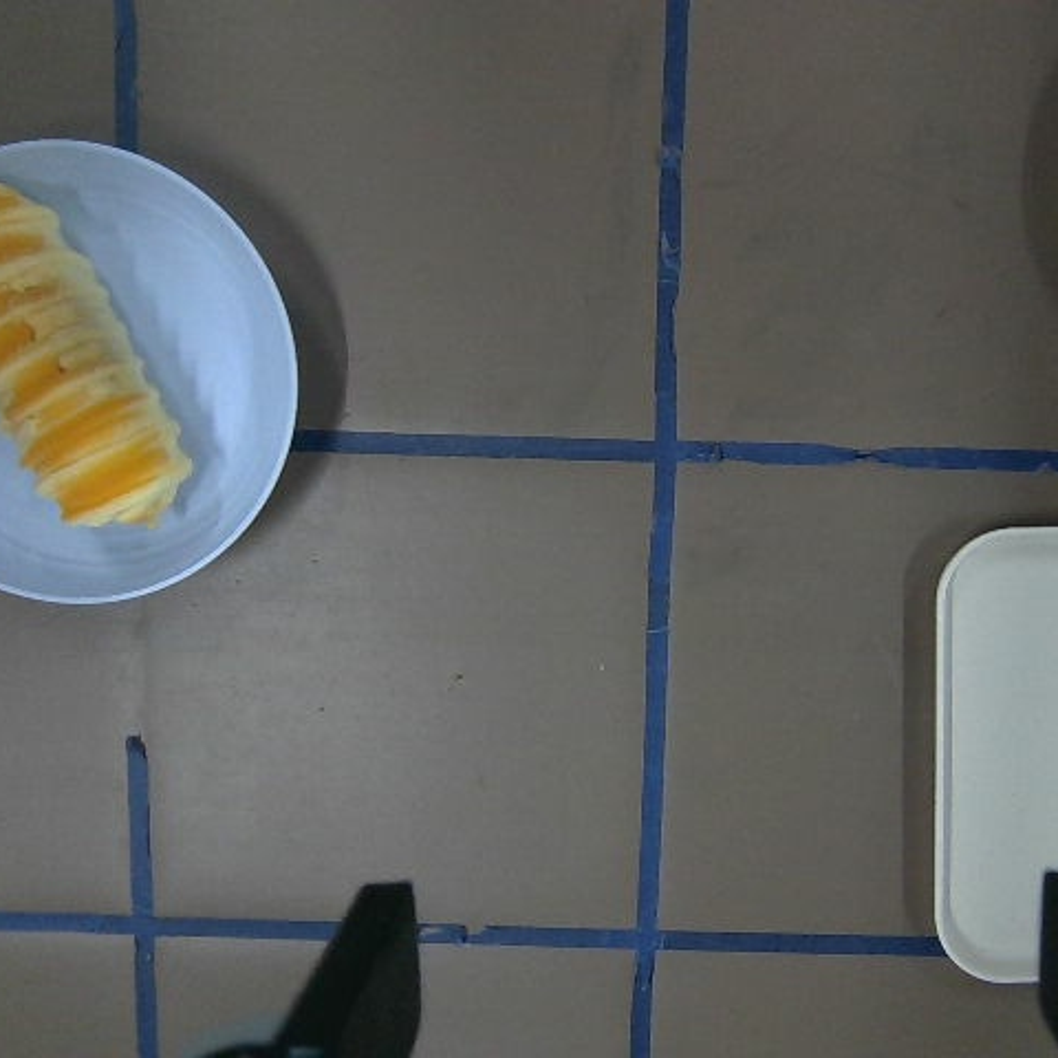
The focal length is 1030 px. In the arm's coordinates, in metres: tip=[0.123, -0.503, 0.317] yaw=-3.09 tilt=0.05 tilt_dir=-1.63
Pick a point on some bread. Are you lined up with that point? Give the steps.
Bread: pixel (58, 355)
Spot straight below the gripper: (670, 612)
Offset right in the picture ≈ -0.252 m
Offset up in the picture ≈ 0.119 m
Picture right, in the arm's axes = (cos(yaw), sin(yaw)) = (cos(-3.09), sin(-3.09)) = (-0.999, -0.052)
Picture up, in the arm's axes = (-sin(yaw), cos(yaw)) = (0.052, -0.999)
Move = offset right × picture right + offset up × picture up = -0.252 × (-0.999, -0.052) + 0.119 × (0.052, -0.999) = (0.258, -0.106) m
Goal = tip + move = (0.123, -0.503) + (0.258, -0.106) = (0.381, -0.609) m
Distance to move = √(0.258² + (-0.106)²) = 0.279 m
Lined up (within 0.02 m)? 0.279 ≥ 0.02, so no
